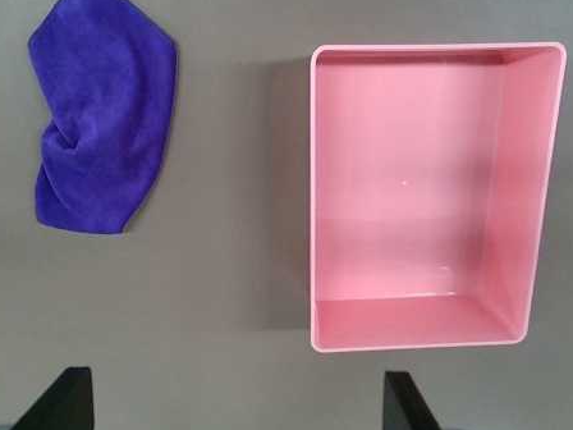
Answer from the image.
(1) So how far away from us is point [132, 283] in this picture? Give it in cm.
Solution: 61
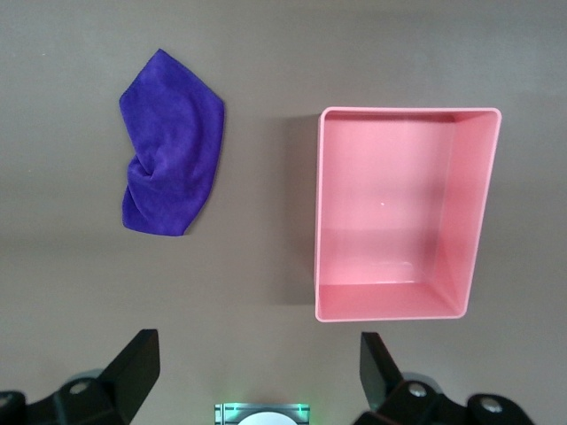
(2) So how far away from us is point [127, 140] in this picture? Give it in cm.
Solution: 54
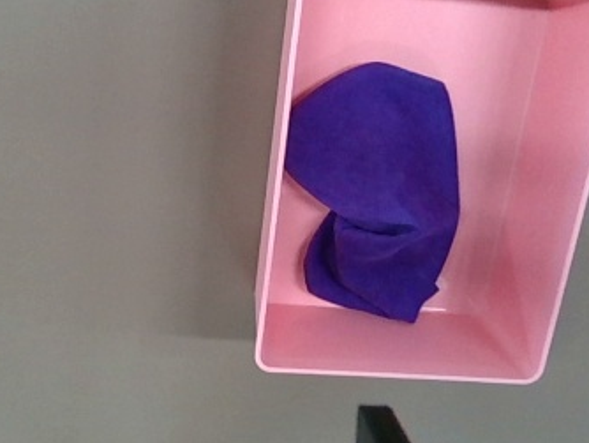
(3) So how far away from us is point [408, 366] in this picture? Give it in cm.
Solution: 59
